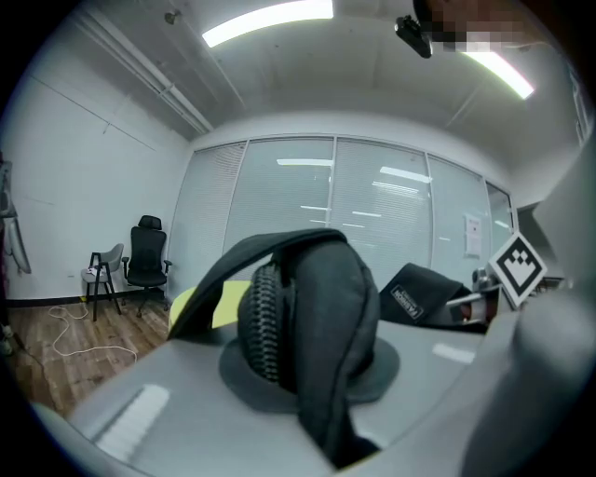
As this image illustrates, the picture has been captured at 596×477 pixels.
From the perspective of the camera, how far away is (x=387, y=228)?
1246mm

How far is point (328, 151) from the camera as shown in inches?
56.65

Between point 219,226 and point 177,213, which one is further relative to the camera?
point 177,213

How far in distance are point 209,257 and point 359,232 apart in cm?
170.7

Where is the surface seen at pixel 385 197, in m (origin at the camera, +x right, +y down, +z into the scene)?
(0.871, -0.412, 1.284)

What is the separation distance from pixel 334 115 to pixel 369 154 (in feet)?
2.426

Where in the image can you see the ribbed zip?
(264, 321)

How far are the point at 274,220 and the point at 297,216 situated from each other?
0.246 m

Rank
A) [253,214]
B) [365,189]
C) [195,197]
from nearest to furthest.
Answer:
[365,189] < [253,214] < [195,197]

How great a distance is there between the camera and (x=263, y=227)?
56.73 inches

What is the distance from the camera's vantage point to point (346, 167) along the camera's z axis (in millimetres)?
1384

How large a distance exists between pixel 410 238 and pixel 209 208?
7.615ft

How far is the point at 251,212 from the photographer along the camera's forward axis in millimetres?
1483

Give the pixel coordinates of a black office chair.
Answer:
[146, 253]

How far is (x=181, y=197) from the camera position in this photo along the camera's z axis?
1737 mm

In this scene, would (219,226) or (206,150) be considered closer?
(219,226)

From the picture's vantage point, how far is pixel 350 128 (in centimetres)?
142.3

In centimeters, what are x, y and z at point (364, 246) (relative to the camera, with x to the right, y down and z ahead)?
(61.3, 7.9, 126.4)

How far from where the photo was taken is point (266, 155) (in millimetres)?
1559
